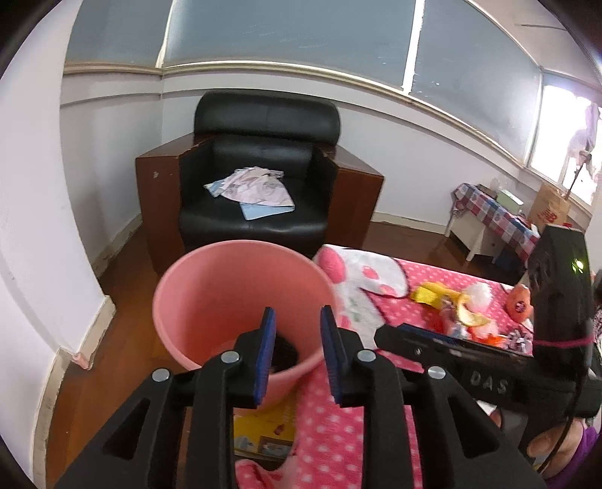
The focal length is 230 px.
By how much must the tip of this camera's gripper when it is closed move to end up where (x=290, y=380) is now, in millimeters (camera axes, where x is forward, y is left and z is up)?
(77, 9, -90)

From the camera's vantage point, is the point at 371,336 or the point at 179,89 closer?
the point at 371,336

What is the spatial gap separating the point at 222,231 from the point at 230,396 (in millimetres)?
750

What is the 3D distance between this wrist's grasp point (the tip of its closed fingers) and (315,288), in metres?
0.189

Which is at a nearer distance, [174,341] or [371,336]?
[174,341]

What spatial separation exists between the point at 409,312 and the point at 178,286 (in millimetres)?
339

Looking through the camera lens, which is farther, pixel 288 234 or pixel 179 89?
pixel 179 89

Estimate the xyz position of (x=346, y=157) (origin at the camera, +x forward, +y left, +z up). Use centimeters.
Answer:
(95.5, -21.0, 43.5)

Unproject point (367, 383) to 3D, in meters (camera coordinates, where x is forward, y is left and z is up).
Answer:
(0.067, -0.023, -0.043)

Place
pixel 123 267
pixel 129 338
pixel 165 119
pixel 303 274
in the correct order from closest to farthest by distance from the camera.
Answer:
1. pixel 303 274
2. pixel 129 338
3. pixel 123 267
4. pixel 165 119

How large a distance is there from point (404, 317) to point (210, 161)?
107.6 centimetres

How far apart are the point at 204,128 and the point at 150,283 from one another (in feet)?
2.740

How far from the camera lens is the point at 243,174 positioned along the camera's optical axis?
3.019ft

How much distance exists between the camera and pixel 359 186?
2.542ft

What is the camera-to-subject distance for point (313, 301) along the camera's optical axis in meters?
0.318

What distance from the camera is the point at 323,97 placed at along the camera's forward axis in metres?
1.146

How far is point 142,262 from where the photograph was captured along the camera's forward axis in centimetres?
96.1

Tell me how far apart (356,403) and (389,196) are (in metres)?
1.764

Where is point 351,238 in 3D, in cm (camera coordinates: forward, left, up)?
(90.6, -20.5, 6.5)

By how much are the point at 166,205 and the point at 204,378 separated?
843 millimetres

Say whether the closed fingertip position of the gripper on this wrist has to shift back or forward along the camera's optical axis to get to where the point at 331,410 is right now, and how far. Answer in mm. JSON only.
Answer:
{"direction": "forward", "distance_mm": 59}

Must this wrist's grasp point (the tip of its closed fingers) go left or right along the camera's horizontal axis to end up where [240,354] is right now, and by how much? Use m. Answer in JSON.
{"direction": "left", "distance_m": 0.022}

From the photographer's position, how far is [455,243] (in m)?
1.749

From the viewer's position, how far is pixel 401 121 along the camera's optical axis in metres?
1.269

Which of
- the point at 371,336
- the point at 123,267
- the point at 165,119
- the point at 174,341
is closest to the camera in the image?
the point at 174,341

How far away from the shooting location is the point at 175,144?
0.802 metres

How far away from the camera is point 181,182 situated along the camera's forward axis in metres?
0.712
